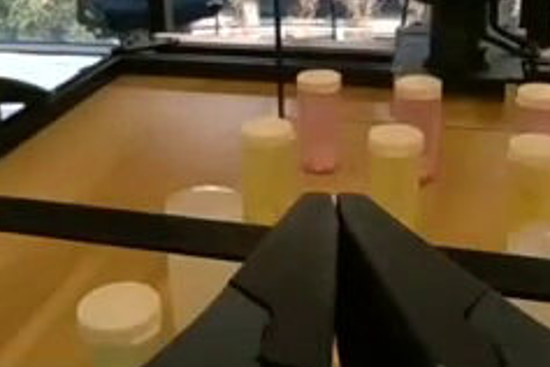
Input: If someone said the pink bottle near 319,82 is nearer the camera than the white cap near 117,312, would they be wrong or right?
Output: wrong
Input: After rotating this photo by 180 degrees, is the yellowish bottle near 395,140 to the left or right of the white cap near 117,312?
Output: left
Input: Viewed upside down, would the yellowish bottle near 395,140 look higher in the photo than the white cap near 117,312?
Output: no
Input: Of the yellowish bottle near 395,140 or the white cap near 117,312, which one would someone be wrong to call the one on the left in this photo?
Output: the yellowish bottle
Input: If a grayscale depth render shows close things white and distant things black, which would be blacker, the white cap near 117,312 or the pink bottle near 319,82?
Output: the pink bottle
